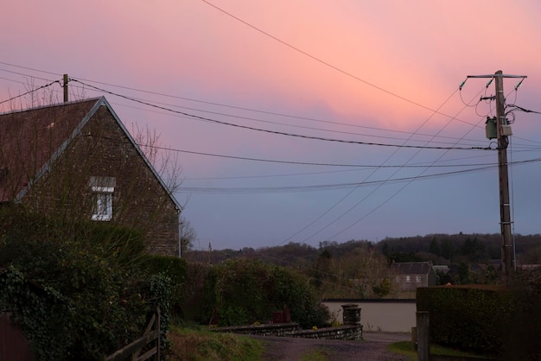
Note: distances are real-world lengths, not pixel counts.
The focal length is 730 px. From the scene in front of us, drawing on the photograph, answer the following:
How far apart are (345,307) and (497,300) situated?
12657 mm

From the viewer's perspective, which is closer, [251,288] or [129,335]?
[129,335]

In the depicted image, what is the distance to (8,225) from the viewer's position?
1362 cm

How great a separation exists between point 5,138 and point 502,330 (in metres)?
12.9

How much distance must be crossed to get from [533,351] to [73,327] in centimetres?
810

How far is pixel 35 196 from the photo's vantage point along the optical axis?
16.0 meters

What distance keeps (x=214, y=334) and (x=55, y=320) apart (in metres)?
7.67

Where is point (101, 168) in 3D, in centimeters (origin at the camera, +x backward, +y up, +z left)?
(-1808, 29, 417)

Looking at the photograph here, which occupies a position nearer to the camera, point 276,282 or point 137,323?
point 137,323

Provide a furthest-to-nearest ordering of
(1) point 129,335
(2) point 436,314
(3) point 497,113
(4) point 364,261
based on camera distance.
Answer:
(4) point 364,261 → (3) point 497,113 → (2) point 436,314 → (1) point 129,335

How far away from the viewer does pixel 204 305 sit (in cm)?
2841

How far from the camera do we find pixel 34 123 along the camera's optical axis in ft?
60.8

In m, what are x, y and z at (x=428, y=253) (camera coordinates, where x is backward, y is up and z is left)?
(-68.75, -6.86, -14.82)

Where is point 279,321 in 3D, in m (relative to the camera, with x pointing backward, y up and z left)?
(-28.56, -5.52, -0.35)

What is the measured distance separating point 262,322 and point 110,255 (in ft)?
46.1

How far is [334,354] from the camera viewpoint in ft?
64.5

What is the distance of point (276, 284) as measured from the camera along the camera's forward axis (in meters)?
29.5

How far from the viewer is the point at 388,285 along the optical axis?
43938mm

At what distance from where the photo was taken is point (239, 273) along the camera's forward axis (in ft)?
95.3

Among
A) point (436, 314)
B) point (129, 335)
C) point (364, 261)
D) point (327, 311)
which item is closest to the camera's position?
point (129, 335)

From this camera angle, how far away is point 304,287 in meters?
30.5

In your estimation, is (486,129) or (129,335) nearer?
(129,335)

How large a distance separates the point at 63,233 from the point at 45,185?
7.46 ft
